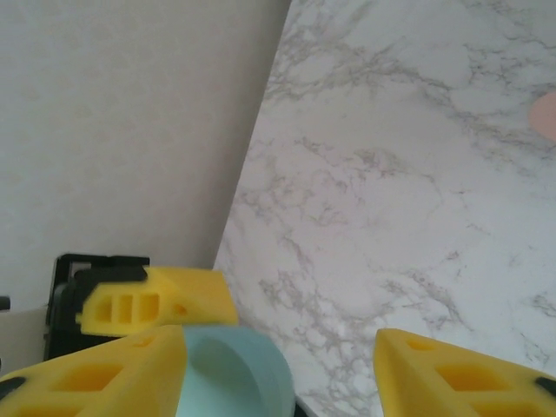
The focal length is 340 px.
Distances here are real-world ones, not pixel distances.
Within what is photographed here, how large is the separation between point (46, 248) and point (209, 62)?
46.2cm

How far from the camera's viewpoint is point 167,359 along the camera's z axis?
0.262 ft

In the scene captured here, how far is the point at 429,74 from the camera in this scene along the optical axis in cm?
43.4

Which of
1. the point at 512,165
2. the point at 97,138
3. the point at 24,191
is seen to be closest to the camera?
the point at 512,165

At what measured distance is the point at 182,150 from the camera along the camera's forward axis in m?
0.701

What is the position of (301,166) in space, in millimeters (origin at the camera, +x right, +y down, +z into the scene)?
(39, -77, 588)

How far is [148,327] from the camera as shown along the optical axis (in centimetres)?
12.2

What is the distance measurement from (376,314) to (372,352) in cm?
4.7

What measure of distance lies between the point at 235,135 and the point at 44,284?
46.8 centimetres

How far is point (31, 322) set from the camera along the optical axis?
6.14 inches

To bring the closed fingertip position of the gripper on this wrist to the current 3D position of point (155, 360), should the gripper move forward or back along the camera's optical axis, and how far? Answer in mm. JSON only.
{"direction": "back", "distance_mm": 20}

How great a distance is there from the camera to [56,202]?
580mm

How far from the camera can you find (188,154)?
0.711m

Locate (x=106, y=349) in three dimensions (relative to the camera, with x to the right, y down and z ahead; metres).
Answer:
(-0.038, 0.030, 0.075)

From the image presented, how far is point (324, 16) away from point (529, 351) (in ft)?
1.910

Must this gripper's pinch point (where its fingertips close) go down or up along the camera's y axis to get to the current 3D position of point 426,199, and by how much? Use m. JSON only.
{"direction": "up", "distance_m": 0.050}

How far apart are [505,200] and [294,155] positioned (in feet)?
1.113

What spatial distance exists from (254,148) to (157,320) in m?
0.607

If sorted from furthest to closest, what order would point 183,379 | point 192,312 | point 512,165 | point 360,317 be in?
point 360,317 > point 512,165 > point 192,312 > point 183,379

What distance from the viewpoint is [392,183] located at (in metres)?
0.448

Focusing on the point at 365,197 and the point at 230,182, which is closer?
the point at 365,197

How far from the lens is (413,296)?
40.1 centimetres

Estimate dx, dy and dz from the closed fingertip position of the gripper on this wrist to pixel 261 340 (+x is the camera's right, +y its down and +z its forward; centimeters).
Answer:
(-0.5, 0.3, 0.9)

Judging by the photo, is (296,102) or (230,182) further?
(230,182)

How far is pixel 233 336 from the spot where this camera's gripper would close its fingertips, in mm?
15

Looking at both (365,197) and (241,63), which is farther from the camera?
(241,63)

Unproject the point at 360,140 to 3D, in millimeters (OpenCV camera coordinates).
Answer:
(121, -103, 500)
